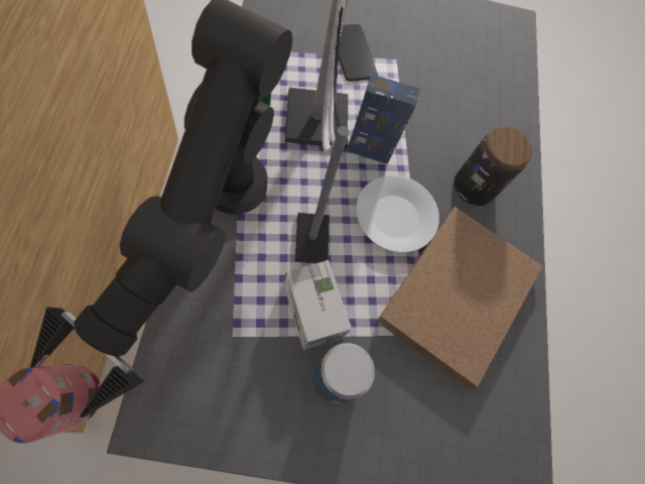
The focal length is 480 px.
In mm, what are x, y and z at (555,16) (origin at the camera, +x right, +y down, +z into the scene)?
(1190, -1149, 2451)

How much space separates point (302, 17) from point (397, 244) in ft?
1.80

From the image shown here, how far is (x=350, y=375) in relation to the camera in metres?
0.65

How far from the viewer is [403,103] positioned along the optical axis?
758mm

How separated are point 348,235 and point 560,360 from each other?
1300mm

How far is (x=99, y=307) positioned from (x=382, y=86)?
52.1 cm

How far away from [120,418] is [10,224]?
44.7 cm

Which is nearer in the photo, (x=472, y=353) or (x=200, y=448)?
(x=200, y=448)

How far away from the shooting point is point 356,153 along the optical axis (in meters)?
0.91

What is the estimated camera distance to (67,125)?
101.9 centimetres

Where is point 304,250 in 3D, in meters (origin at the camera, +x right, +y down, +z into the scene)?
(-0.030, 0.014, 0.811)

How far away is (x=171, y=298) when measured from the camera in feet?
2.52

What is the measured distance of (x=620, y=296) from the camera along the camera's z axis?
188.4 centimetres

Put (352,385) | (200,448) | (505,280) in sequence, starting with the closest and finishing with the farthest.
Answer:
(352,385), (200,448), (505,280)

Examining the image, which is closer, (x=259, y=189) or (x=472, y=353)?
(x=472, y=353)

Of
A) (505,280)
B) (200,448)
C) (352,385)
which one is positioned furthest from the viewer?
(505,280)

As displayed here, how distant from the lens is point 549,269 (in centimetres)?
188.9

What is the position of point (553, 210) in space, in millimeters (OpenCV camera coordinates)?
(962, -132, 1998)

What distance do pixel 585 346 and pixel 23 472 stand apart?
1.91 metres

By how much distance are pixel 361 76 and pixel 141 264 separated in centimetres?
62.5

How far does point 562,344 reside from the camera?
1.78 metres

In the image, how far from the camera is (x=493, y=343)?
0.77 meters
